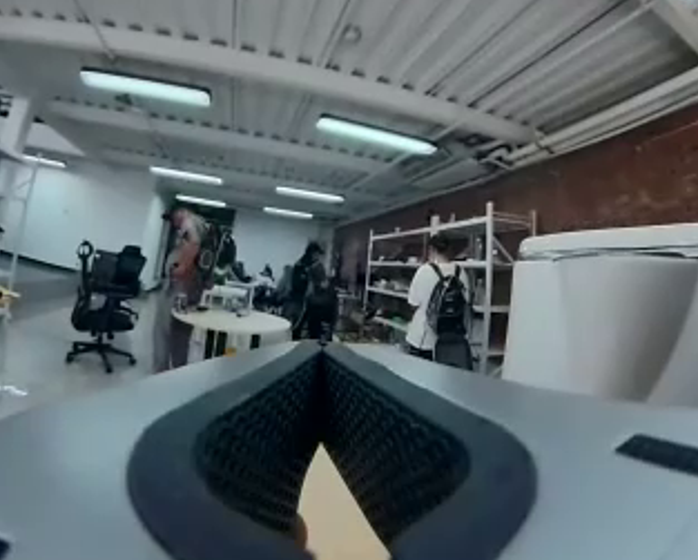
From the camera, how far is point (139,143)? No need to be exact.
~14 feet

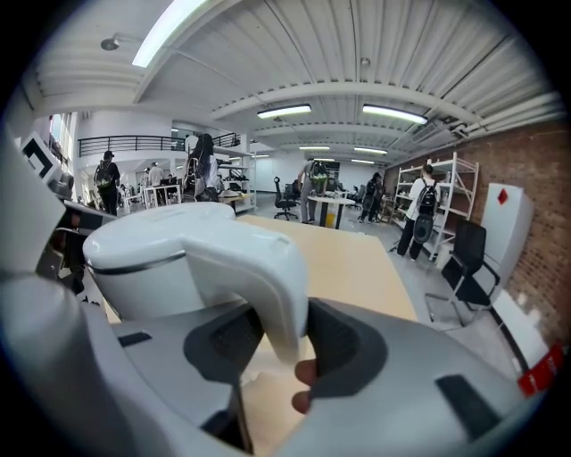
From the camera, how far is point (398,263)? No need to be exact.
~6 feet

